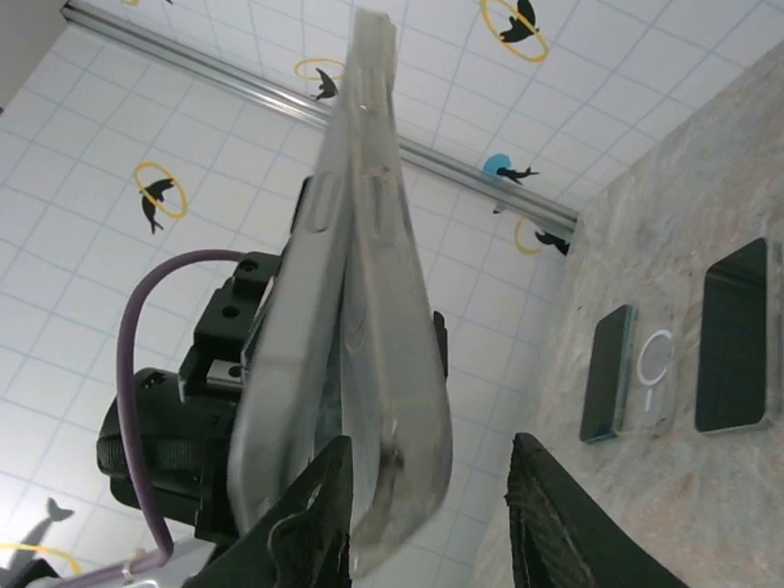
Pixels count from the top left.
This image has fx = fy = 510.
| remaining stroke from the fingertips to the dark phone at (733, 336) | 249 millimetres |
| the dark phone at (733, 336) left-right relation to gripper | right |
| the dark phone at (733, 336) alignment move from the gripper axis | right 224 millimetres and down 131 millimetres |
